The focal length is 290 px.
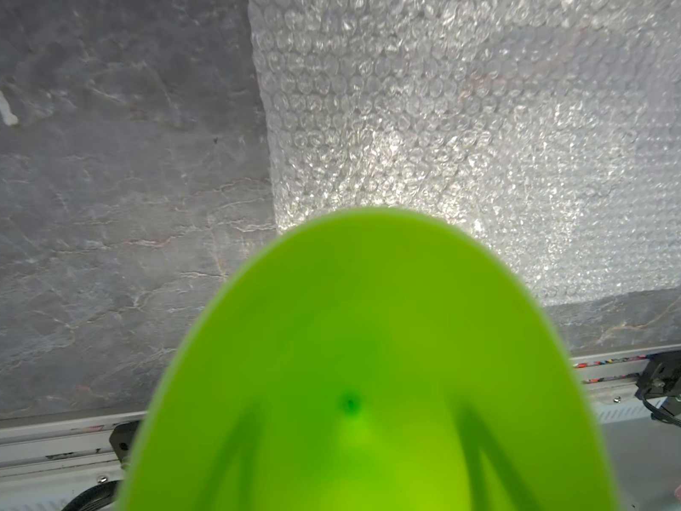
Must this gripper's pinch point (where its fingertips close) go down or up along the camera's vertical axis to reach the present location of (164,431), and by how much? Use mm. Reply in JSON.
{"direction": "up", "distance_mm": 21}

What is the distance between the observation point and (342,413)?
0.085m

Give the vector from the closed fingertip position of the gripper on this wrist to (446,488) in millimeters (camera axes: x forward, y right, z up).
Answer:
(-22, 24, -7)

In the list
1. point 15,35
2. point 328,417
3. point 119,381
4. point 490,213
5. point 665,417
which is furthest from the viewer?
point 665,417

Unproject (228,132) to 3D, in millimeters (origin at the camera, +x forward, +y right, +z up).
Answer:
(180, -69, 71)

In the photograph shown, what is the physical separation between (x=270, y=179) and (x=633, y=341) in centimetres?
43.2

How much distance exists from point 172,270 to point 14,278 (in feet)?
0.329

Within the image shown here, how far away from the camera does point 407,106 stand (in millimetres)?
185

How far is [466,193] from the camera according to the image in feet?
0.706

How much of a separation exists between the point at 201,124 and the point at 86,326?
0.174 metres

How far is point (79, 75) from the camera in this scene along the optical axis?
0.160 metres

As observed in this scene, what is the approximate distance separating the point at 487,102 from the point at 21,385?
41.2cm

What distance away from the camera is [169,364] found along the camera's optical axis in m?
0.253

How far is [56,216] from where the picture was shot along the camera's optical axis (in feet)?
0.625

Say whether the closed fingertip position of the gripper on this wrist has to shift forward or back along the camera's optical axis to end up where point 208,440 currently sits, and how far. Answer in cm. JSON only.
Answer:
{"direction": "back", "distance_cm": 3.6}

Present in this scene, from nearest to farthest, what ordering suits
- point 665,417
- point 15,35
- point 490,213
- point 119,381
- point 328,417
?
1. point 328,417
2. point 15,35
3. point 490,213
4. point 119,381
5. point 665,417

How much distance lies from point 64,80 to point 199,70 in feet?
0.233

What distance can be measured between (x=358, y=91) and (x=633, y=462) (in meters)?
0.692

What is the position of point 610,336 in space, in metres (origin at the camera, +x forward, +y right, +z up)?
(0.310, 0.304, -0.085)

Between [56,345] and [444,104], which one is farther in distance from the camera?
[56,345]

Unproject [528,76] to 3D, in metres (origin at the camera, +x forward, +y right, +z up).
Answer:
(0.184, 0.125, 0.111)

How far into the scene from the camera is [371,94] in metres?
0.179

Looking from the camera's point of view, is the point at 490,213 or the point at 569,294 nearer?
the point at 490,213

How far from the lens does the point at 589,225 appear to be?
0.241 meters

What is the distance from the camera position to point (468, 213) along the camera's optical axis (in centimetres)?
22.3

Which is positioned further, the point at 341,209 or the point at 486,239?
the point at 486,239

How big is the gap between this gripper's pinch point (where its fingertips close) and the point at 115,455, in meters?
0.329
